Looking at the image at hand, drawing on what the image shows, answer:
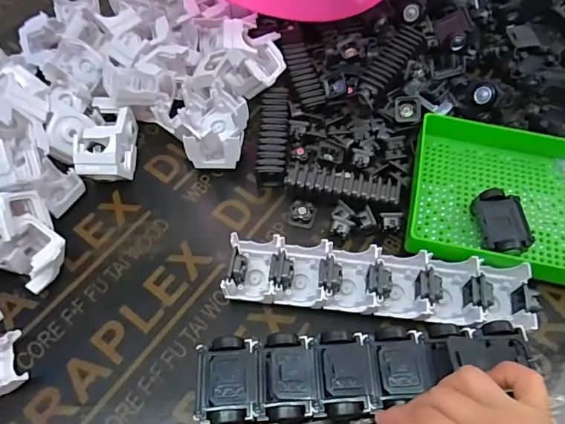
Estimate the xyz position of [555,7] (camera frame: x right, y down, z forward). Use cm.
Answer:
(33.8, -25.2, 54.5)

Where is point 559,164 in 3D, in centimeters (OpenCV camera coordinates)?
(28.5, -4.9, 45.4)

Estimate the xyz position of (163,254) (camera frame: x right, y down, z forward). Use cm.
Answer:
(-11.4, 4.0, 43.4)

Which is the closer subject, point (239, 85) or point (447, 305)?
point (447, 305)

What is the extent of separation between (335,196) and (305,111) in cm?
11.6

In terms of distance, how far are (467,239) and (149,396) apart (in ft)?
1.020

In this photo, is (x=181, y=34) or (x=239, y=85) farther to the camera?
(x=181, y=34)

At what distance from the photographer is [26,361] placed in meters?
0.383

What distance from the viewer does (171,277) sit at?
0.419 m

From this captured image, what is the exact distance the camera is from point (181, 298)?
40.9cm

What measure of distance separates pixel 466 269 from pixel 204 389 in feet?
0.779

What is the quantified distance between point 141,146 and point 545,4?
1.705ft

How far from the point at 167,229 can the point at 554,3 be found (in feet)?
1.755

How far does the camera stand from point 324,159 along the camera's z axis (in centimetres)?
45.5

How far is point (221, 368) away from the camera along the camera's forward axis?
333mm

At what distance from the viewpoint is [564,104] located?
484 millimetres

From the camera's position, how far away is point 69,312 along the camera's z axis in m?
0.405

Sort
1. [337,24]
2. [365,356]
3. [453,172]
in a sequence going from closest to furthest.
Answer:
[365,356], [453,172], [337,24]

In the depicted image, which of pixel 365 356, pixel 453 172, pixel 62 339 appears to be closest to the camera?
pixel 365 356

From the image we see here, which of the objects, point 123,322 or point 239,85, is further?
point 239,85

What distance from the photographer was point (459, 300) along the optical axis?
392 millimetres

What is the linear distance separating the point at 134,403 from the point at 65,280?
134 millimetres

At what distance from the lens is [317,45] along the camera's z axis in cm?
54.3
